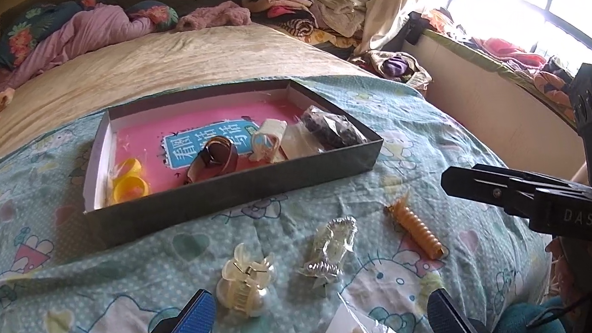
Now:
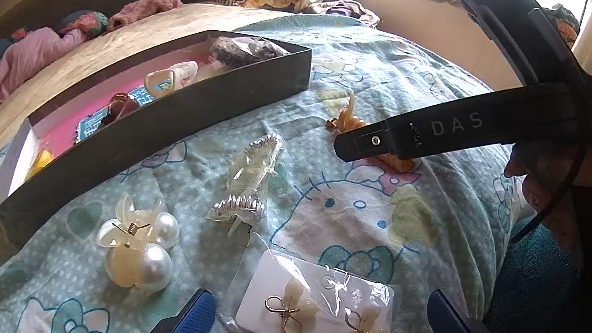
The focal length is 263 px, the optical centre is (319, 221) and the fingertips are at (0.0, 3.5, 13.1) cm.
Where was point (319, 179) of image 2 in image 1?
[374, 255]
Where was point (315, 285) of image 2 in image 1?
[369, 331]
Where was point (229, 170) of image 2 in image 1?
[313, 235]
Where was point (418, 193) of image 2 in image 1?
[441, 278]
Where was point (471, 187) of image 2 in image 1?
[479, 277]
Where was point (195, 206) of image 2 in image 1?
[286, 258]
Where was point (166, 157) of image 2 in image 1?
[264, 212]
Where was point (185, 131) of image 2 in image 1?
[276, 190]
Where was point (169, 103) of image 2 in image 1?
[272, 169]
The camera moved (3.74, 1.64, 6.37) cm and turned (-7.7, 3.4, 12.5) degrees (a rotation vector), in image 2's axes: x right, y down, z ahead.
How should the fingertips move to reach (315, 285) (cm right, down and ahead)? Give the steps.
Match in image 1: (369, 331)
Lens distortion: too large to triangulate
Depth by eye: about 10.8 cm
Right of the camera = (x - centre x) * depth / focal length = (315 - 319) * 10.8 / 263 = -0.2 cm
Down from the camera = (y - centre y) * depth / focal length = (285 - 221) * 10.8 / 263 = 2.6 cm
From the fingertips = (right, down, depth) - fingertips = (-0.2, 2.6, 10.8) - (0.0, 3.5, 13.1) = (-0.2, -0.9, -2.3) cm
Between the fingers? maybe
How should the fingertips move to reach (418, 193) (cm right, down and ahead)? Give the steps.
Match in image 1: (441, 278)
Lens distortion: too large to triangulate
Depth by eye: about 15.8 cm
Right of the camera: about 6.3 cm
Down from the camera: about -1.8 cm
From the fingertips = (right, down, depth) - fingertips = (6.3, -1.8, 15.8) - (0.0, 3.5, 13.1) = (6.3, -5.3, 2.7) cm
Between the fingers? no
